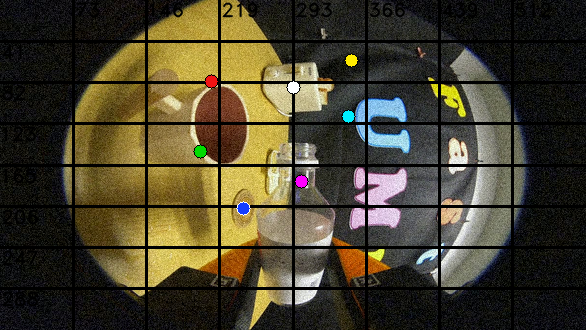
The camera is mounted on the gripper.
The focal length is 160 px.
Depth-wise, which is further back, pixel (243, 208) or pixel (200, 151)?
pixel (243, 208)
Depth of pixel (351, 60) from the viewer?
0.712 meters
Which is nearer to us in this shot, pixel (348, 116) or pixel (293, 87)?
pixel (293, 87)
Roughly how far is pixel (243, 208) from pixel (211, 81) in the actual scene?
0.289 meters
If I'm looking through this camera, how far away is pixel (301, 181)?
0.107 meters
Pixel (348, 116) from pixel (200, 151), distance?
0.757 meters
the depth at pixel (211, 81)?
0.216 meters
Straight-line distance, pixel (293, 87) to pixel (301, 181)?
0.377 meters
